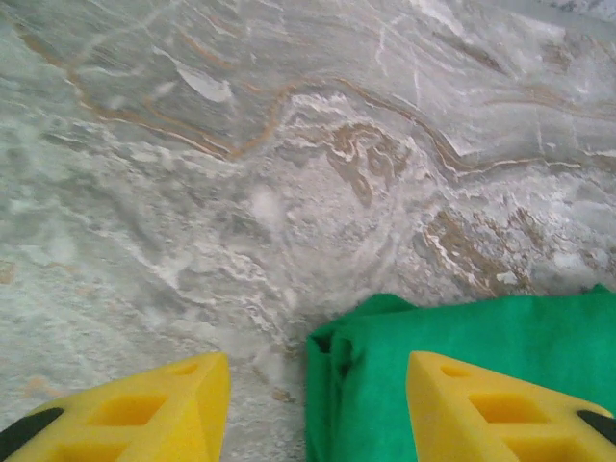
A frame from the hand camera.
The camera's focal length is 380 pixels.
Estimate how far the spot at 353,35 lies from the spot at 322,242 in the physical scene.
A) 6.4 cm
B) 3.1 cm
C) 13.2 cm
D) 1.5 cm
C
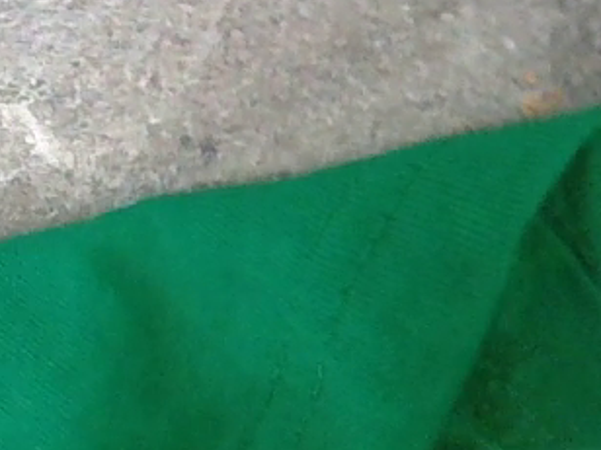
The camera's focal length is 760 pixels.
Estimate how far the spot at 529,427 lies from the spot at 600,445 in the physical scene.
0.7 cm.
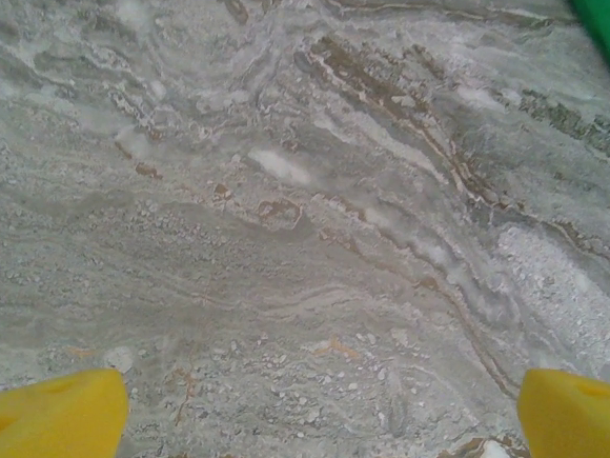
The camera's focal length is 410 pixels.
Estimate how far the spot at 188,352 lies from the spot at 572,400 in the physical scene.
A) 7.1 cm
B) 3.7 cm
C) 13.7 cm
C
